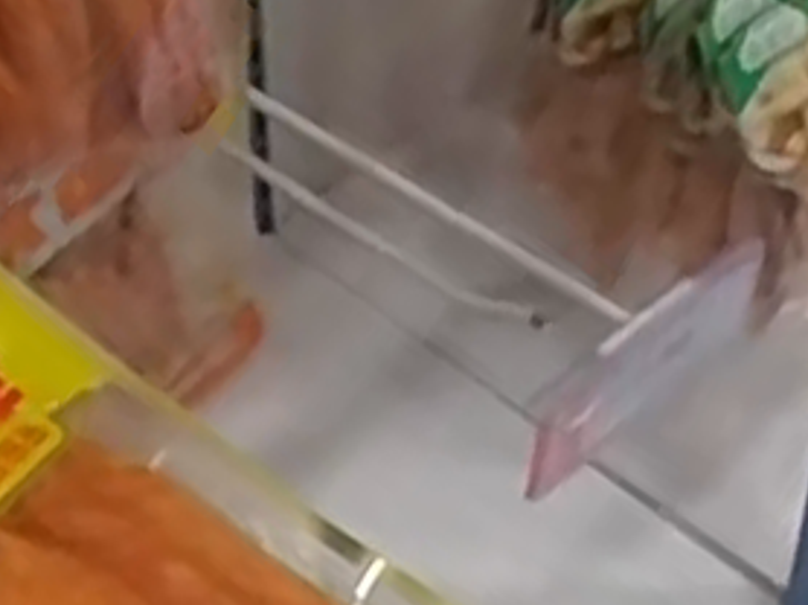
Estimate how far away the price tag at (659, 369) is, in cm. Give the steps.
Edges: (530, 453), (762, 266)
True size ≈ 8.7 cm
Size in the image = √((762 - 530)² + (453 - 266)²) = 298 px
Focal length ≈ 1790 px
Depth = focal length × true size / size in the image = 1790 × 8.7 / 298 = 52.3 cm
